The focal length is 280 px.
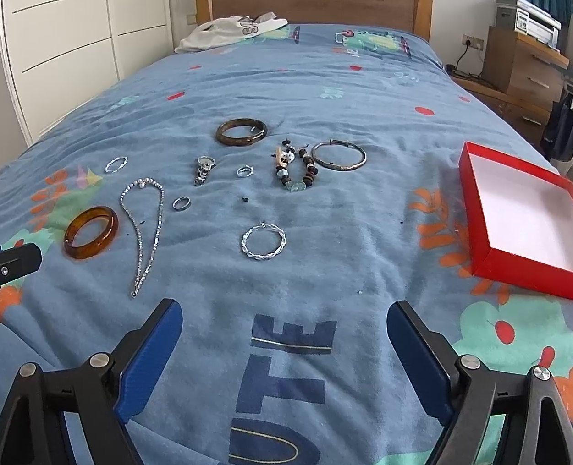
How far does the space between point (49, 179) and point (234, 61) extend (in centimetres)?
77.0

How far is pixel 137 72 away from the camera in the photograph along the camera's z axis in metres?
0.959

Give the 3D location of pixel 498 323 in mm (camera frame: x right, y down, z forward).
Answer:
(173, 76, 173)

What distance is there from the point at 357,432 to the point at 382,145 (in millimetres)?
351

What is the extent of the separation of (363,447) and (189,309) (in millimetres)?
160

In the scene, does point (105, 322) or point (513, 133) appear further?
point (513, 133)

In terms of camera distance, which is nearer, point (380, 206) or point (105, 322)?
point (105, 322)

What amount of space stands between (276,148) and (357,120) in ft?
0.576

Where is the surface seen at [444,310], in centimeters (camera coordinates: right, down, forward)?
(12.5, 6.3, 19.4)

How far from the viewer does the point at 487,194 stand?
29.4 cm

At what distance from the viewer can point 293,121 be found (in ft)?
1.374

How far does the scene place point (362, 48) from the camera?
1.107m

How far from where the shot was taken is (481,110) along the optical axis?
588mm

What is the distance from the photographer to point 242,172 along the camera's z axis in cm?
32.6

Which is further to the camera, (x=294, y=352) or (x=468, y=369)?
(x=294, y=352)

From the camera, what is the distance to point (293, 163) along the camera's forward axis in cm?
33.4

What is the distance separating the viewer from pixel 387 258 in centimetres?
23.0
